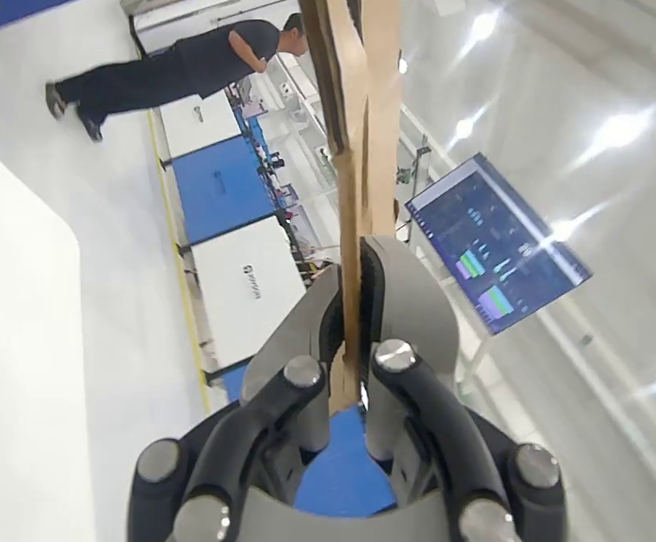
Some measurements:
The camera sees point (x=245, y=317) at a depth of 352 cm.
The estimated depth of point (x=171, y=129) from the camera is 488 cm.
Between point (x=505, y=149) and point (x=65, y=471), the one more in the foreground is point (x=65, y=471).
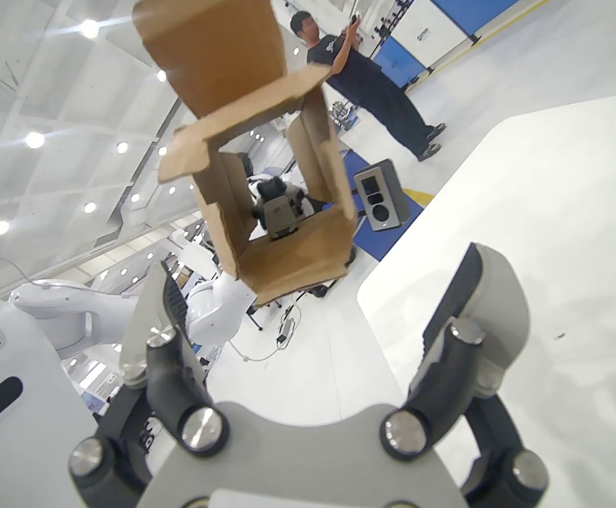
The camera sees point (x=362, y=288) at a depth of 76 cm.
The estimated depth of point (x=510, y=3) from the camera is 281 cm.
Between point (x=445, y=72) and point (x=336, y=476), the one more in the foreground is point (x=336, y=476).
